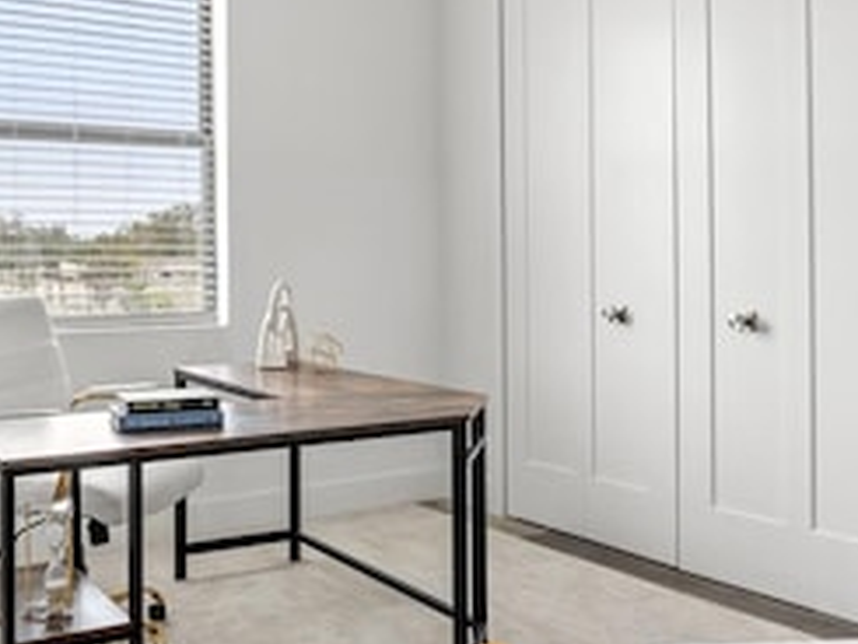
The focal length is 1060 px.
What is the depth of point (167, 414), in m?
2.490
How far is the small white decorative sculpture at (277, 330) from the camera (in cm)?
371.1
